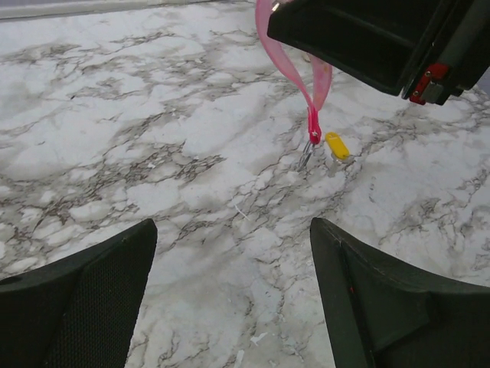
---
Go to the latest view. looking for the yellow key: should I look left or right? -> right
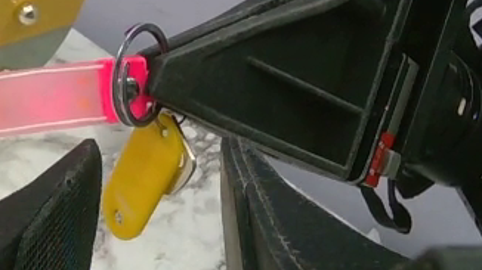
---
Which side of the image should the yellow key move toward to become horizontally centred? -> right
